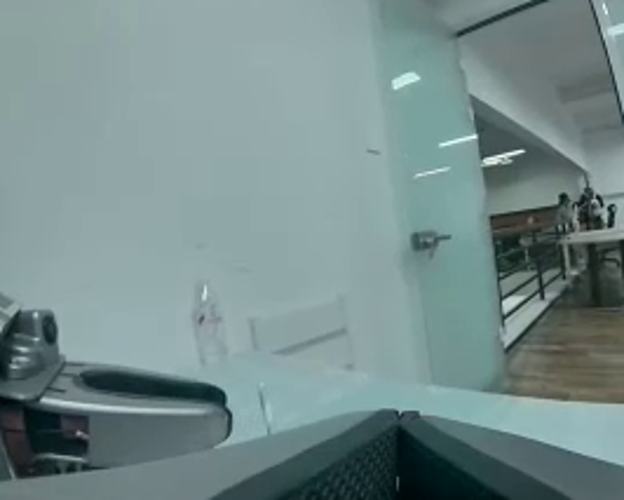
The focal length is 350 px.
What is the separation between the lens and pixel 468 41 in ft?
6.73

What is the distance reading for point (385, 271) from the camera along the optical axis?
4.601 ft

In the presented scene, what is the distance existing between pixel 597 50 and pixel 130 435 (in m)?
2.91

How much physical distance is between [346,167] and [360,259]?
34.9cm

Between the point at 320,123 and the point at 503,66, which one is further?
the point at 503,66

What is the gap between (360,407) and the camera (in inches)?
22.12

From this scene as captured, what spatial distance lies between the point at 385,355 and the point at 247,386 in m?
0.76

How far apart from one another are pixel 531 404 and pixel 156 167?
0.96 metres

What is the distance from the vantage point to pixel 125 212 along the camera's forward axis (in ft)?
2.79

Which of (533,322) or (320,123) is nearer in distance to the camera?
(320,123)

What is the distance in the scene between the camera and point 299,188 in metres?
1.18

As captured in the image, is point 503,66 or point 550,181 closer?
point 503,66

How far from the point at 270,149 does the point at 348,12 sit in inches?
32.18

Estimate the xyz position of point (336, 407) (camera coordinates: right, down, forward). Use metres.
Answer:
(0.034, 0.264, 0.577)

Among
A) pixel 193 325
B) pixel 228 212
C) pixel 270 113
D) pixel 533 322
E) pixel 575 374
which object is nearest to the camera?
pixel 193 325

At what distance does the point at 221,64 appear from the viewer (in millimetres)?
1025

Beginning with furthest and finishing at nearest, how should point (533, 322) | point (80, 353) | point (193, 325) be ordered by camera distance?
point (533, 322) > point (193, 325) > point (80, 353)

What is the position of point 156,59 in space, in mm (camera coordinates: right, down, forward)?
(-445, -503, 903)

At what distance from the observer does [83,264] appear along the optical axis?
2.570 feet

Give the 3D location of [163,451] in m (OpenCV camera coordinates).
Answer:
(-0.079, 0.100, 0.169)

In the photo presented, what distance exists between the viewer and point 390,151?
4.875 feet

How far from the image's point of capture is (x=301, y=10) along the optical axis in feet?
4.04

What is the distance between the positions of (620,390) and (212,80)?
2.37 metres
